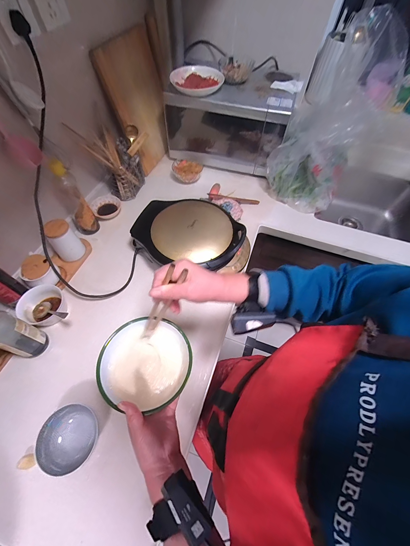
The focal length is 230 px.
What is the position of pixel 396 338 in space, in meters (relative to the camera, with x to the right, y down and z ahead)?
(0.163, 0.056, 0.197)

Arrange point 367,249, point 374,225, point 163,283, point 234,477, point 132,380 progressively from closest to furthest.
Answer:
point 234,477
point 163,283
point 132,380
point 367,249
point 374,225

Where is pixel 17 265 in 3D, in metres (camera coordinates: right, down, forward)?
(-0.532, -0.021, 0.656)

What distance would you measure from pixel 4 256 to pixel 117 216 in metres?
0.344

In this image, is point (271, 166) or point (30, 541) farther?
point (271, 166)

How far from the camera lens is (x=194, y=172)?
94.6cm

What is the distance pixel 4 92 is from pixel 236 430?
765 mm

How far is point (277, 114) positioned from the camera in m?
0.781

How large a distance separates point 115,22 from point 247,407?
1097mm

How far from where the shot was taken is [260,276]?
356 millimetres

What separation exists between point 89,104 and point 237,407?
89.8 cm

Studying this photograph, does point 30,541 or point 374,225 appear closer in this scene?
point 30,541

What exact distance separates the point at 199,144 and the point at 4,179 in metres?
0.693

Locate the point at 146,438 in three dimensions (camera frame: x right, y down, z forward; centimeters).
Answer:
(-8.7, 24.4, 34.0)

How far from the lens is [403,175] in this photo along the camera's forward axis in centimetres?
111.7

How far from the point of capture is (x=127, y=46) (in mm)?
742

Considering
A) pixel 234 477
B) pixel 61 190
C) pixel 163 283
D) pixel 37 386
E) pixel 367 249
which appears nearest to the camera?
pixel 234 477

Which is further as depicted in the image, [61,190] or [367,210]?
[367,210]

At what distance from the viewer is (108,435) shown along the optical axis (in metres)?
0.516

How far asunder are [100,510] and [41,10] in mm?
1060

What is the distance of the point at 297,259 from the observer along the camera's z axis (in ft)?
3.364

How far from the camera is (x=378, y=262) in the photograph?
0.802m

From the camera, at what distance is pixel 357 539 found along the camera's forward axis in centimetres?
13.6
